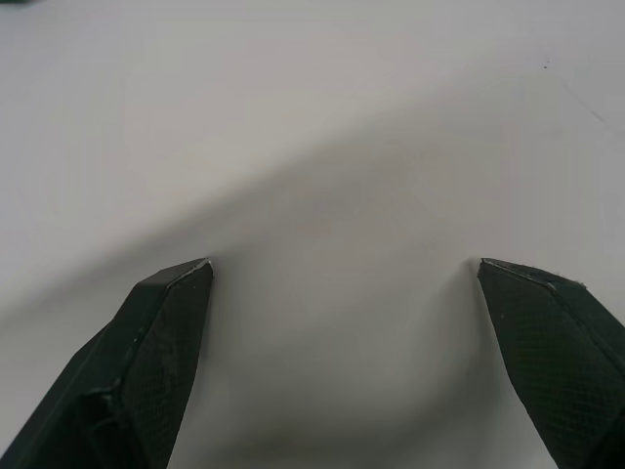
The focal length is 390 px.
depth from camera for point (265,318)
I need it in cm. Depth: 9.9 cm.
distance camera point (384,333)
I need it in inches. I'd say 3.9 in.
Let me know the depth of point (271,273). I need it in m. Estimated at 0.103 m.
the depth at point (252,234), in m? Depth: 0.106 m.
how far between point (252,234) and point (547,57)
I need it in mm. 122 mm
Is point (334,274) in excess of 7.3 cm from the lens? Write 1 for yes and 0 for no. 1
